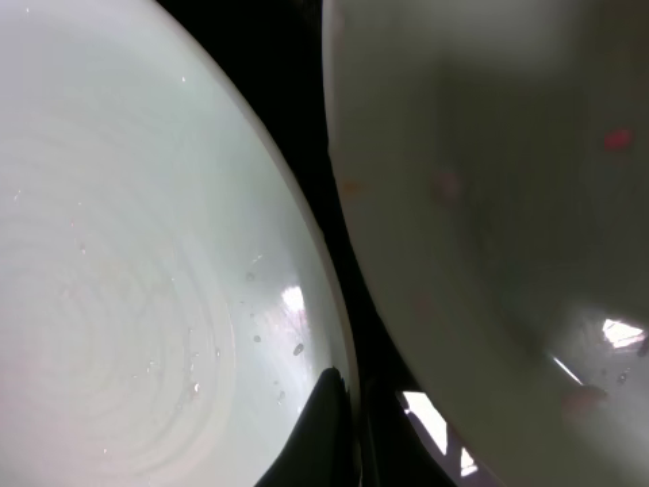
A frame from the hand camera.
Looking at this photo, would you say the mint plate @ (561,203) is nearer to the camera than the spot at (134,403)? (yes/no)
Yes.
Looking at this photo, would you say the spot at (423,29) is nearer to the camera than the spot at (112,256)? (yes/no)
Yes.
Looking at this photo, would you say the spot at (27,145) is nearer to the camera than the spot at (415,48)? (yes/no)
No.
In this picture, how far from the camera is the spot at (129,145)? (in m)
~0.101 m.
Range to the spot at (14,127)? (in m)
~0.109 m.
